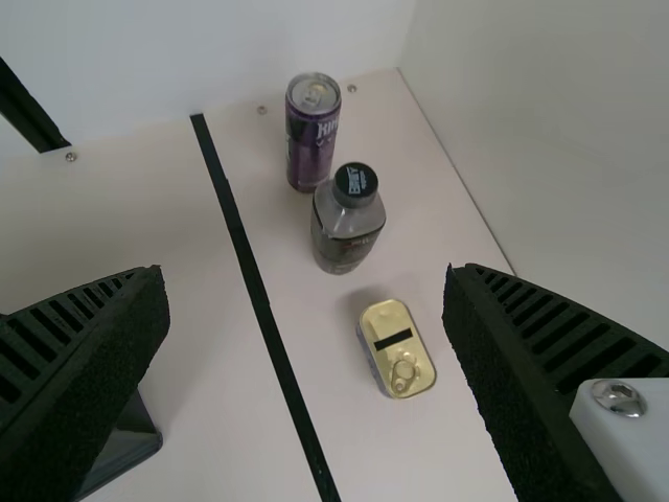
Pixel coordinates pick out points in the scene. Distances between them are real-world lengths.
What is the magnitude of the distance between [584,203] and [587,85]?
0.353ft

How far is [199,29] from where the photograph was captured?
1.510ft

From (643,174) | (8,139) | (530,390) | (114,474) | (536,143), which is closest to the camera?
(530,390)

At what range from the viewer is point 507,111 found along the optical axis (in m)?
0.448

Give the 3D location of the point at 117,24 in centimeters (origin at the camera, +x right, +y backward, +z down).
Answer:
(-22.5, -42.0, -23.3)

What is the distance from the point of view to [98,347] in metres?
0.080

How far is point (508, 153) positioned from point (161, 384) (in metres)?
0.460

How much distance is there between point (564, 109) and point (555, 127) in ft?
0.066

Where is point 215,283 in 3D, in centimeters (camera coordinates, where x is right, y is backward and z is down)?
(-14.0, -48.0, 3.9)

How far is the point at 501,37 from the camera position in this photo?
424 millimetres

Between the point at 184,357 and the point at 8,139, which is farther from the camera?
the point at 8,139

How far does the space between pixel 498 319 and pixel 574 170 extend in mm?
370

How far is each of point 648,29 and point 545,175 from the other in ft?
0.509

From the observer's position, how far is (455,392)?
1.502 ft

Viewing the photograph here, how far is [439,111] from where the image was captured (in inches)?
22.32

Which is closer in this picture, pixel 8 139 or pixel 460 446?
pixel 460 446

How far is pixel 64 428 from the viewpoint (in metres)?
0.069

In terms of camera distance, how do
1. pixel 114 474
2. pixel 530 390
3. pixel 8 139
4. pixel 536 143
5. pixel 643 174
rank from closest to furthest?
pixel 530 390 → pixel 643 174 → pixel 114 474 → pixel 536 143 → pixel 8 139

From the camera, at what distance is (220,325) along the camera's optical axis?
0.462 meters

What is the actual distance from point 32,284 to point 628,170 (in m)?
0.609

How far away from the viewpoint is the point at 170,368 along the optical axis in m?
0.440

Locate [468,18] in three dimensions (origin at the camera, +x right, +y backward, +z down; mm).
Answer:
(151, -459, -262)

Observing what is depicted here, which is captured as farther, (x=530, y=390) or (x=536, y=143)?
(x=536, y=143)
